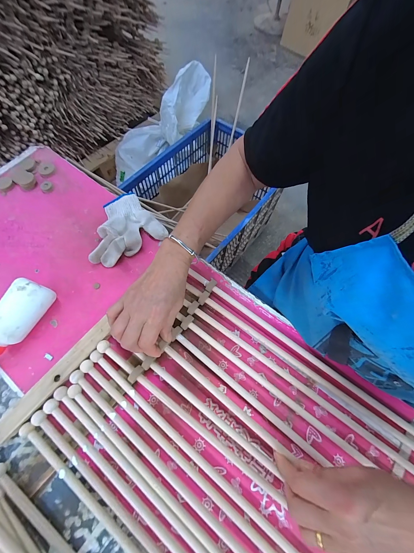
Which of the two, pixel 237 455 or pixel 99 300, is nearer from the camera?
pixel 237 455

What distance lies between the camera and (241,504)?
29.2 cm

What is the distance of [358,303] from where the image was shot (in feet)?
0.689

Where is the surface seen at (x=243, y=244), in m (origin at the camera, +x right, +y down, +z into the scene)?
(0.170, -0.155, 1.039)

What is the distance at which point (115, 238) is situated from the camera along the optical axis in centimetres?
40.0

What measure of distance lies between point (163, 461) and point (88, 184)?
1.772 feet

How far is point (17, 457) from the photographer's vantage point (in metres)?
0.303

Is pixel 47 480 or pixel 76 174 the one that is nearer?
pixel 47 480

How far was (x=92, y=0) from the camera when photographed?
937 millimetres

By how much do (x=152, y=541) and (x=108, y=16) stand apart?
1.747 meters

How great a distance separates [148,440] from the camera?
316 millimetres

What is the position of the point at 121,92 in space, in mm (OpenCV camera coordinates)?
(-471, -1013, 1180)

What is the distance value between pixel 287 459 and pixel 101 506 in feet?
0.814

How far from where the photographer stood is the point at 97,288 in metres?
0.399

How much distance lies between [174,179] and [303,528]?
1.092 meters

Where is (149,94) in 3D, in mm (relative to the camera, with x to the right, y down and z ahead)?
(-365, -1151, 1357)

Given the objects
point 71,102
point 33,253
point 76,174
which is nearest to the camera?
point 33,253

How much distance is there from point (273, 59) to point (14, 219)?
7.707 feet

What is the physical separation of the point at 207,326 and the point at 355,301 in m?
0.227

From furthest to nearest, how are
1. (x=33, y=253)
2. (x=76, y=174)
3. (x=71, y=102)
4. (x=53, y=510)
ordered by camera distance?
(x=71, y=102), (x=76, y=174), (x=33, y=253), (x=53, y=510)

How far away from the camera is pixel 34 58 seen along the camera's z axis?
2.790 feet

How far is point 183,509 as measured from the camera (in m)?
0.288

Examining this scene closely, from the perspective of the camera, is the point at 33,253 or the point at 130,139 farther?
the point at 130,139
